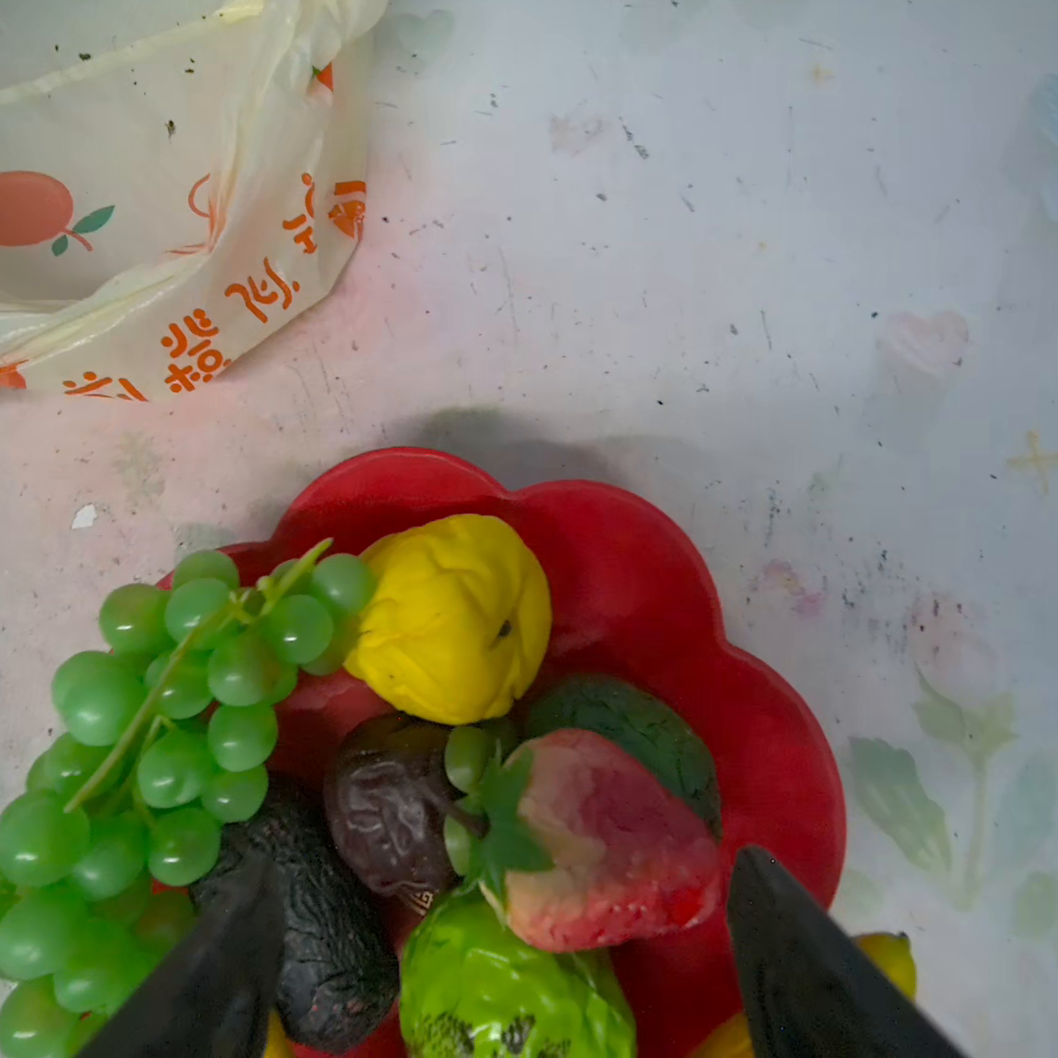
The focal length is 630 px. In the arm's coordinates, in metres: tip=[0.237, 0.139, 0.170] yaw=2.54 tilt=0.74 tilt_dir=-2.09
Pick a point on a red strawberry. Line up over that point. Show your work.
Red strawberry: pixel (592, 855)
Spot straight below the gripper: (512, 816)
Gap right in the image ≈ 0.019 m
Gap up in the image ≈ -0.006 m
Image right, in the arm's axes = (cos(yaw), sin(yaw)) = (cos(2.54), sin(2.54)) = (-0.824, 0.566)
Image up, in the arm's axes = (-sin(yaw), cos(yaw)) = (-0.566, -0.824)
Move = gap right × image right + gap up × image up = 0.019 × (-0.824, 0.566) + (-0.006) × (-0.566, -0.824) = (-0.012, 0.016) m
Target = tip + move = (0.237, 0.139) + (-0.012, 0.016) = (0.225, 0.155) m
Distance to move = √((-0.012)² + 0.016²) = 0.02000 m
Lined up to begin with (within 0.02 m)? 0.02000 ≥ 0.02, so no
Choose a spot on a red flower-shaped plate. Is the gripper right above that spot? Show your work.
Red flower-shaped plate: pixel (636, 607)
Spot straight below the gripper: (512, 816)
Gap right in the image ≈ 0.044 m
Gap up in the image ≈ 0.058 m
Image right, in the arm's axes = (cos(yaw), sin(yaw)) = (cos(2.54), sin(2.54)) = (-0.824, 0.566)
Image up, in the arm's axes = (-sin(yaw), cos(yaw)) = (-0.566, -0.824)
Move = gap right × image right + gap up × image up = 0.044 × (-0.824, 0.566) + 0.058 × (-0.566, -0.824) = (-0.069, -0.023) m
Target = tip + move = (0.237, 0.139) + (-0.069, -0.023) = (0.168, 0.116) m
Distance to move = √((-0.069)² + (-0.023)²) = 0.073 m
Lined up (within 0.02 m)? 0.073 ≥ 0.02, so no
